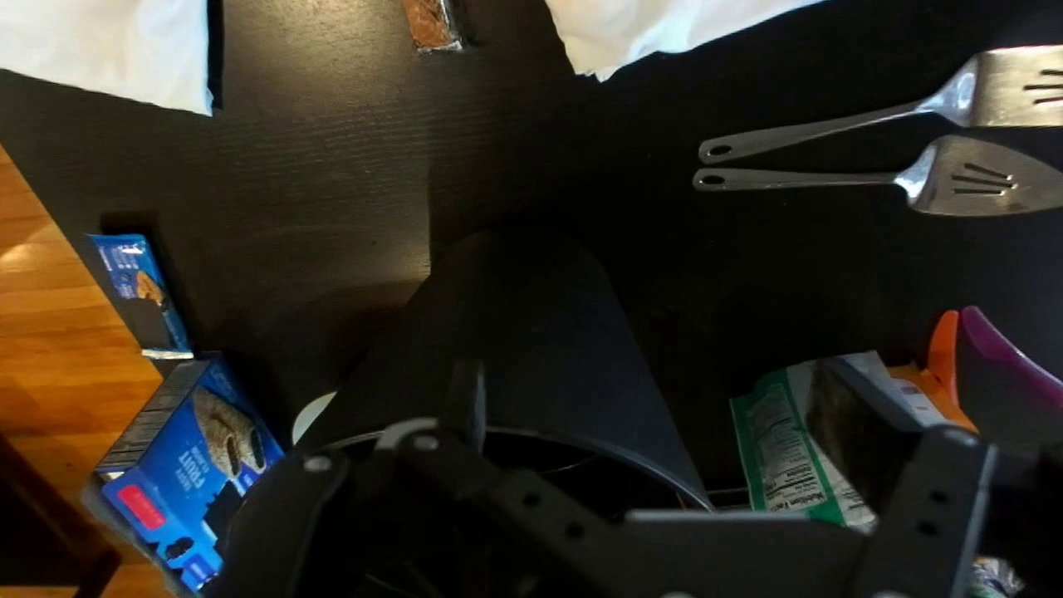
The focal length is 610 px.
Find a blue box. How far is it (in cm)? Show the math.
Location: (193, 451)
Edge pixels: (142, 537), (249, 403)
Span in pixels = √((249 − 142)² + (537 − 403)²) = 171 px
True span ≈ 15.2 cm
Depth = focal length × true span ÷ span in pixels = 610 × 15.2 ÷ 171 = 54.2 cm
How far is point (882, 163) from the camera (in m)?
0.46
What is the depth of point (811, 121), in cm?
44.3
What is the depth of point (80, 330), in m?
1.56
